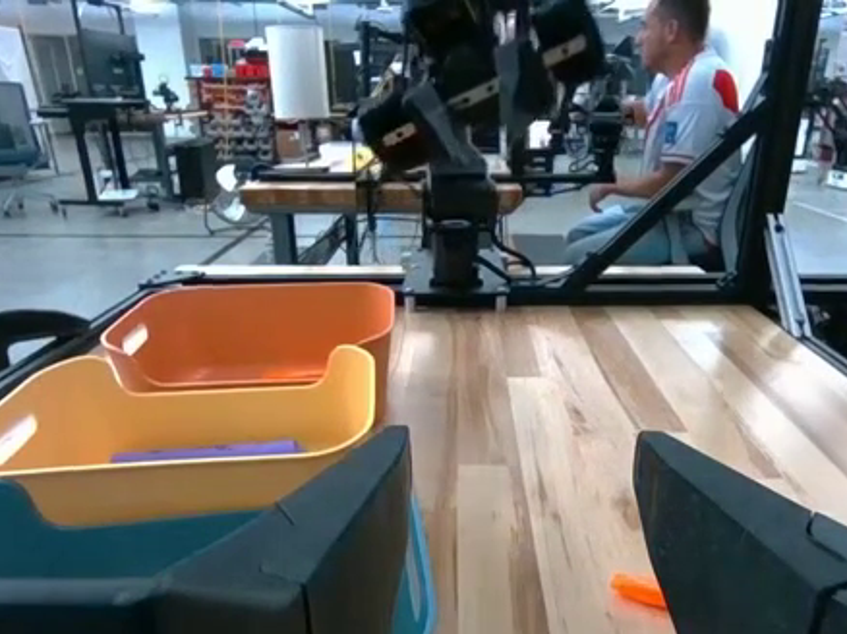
How far must the jaws travel forward to reach the level of the orange marker? (in inches)
6.7
How far forward until the jaws are level with the adjoining yellow bin at column 43, row 441? (in inches)
8.7
Where does the orange marker sit, left or right, with respect to the gripper?
right
